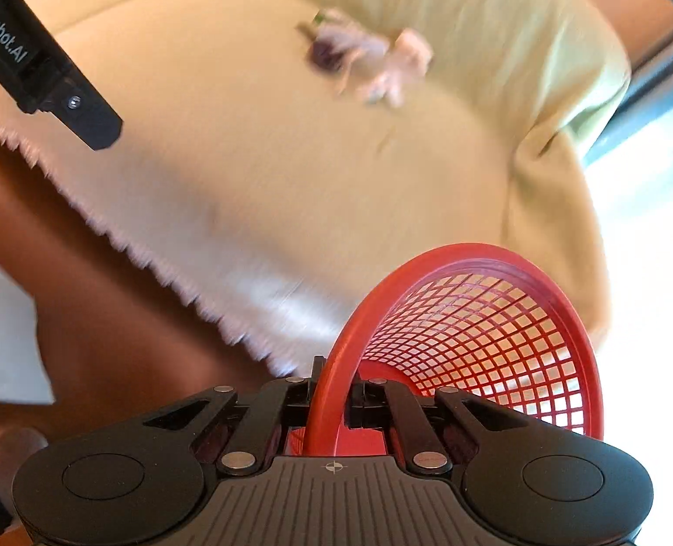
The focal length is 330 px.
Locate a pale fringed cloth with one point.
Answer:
(230,230)

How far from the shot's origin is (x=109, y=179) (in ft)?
1.293

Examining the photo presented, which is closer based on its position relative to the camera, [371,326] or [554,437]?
[554,437]

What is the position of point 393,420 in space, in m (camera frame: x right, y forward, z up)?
(0.014, 0.073, -0.035)

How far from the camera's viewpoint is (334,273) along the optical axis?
1.267 feet

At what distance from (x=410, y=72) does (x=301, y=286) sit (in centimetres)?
51.2

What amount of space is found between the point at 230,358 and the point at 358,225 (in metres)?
0.432

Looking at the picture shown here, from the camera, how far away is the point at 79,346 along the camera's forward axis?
53.1 cm

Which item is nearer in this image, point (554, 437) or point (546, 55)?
point (554, 437)

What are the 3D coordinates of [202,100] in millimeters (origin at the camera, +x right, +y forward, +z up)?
(-182, 378, 239)

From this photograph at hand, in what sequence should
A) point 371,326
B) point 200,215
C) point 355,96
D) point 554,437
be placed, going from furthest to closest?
1. point 355,96
2. point 200,215
3. point 371,326
4. point 554,437

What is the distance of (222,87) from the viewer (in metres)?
0.397

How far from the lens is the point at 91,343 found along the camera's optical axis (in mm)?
548

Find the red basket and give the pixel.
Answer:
(479, 331)

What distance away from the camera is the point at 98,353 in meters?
0.549

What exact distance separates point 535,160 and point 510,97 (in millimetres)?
153

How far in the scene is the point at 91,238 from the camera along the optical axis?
611 millimetres

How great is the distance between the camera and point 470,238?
489mm

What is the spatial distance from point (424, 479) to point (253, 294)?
433 mm
